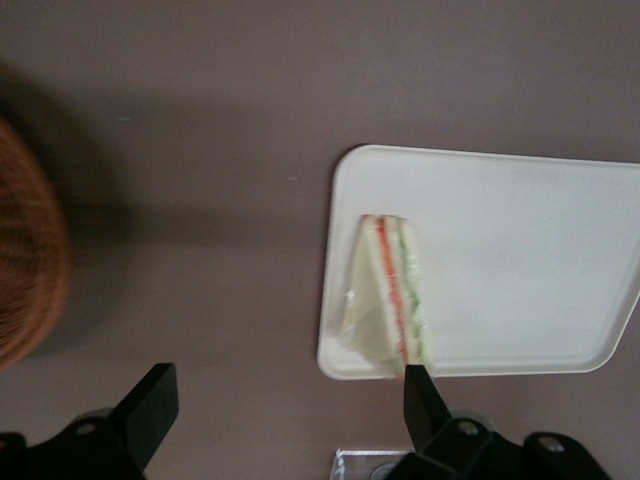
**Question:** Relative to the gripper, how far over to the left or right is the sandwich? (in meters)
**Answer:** right 0.066 m

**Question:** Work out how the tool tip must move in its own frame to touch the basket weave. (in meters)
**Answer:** left 0.209 m, up 0.014 m and forward 0.151 m

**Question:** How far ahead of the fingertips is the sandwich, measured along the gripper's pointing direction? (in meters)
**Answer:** 0.172 m

